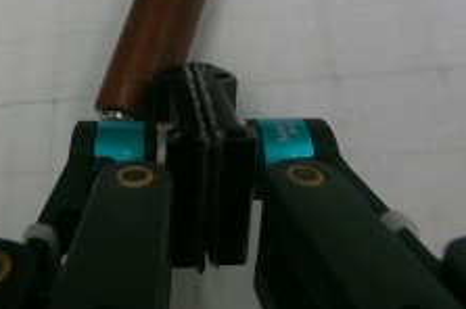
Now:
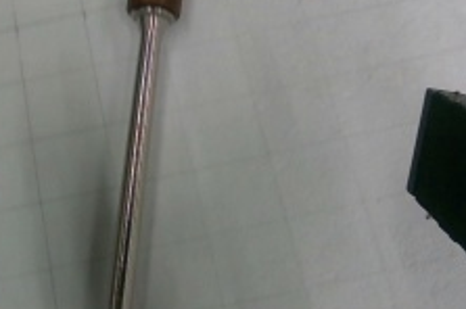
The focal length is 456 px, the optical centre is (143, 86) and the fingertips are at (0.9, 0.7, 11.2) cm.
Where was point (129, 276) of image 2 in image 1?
out of view
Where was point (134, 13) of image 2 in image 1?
[104, 113]
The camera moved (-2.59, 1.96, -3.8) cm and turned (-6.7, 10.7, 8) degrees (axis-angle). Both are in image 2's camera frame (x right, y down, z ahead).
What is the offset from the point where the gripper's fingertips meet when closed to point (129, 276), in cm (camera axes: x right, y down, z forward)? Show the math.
Same point in image 1: out of view, so can't triangulate
Estimated depth ≈ 13.0 cm
Right of the camera = (x - centre x) × depth / focal length = (129 - 143) × 13.0 / 456 = -0.4 cm
Down from the camera = (y - centre y) × depth / focal length = (276 - 86) × 13.0 / 456 = 5.4 cm
Offset = (right, down, depth) - fingertips = (-0.4, 5.4, 13.0) - (0.9, 0.7, 11.2) = (-1.3, 4.7, 1.8) cm
Between the fingers? no
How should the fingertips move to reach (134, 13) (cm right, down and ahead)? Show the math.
Same point in image 1: (104, 113)
Lens distortion: small
Without the rotation = (104, 113) rotated by (6.7, -10.7, -8) degrees = (17, 71)
Disparity in x = 17 - 134 = -117 px
Pixels from centre = 17 - 143 = -126 px
Depth = (focal length × move right - pixels from centre × move ahead) / disparity = (456 × (-2.59) - (-126) × (-3.8)) / (-117) = (-1181.04 - 478.8) / (-117) = -1659.84 / (-117) = 14.2 cm
Right of the camera = (x - centre x) × depth / focal length = (134 - 143) × 14.2 / 456 = -0.3 cm
Down from the camera = (y - centre y) × depth / focal length = (13 - 86) × 14.2 / 456 = -2.3 cm
Offset = (right, down, depth) - fingertips = (-0.3, -2.3, 14.2) - (0.9, 0.7, 11.2) = (-1.2, -3.0, 3.0) cm
Between the fingers? no
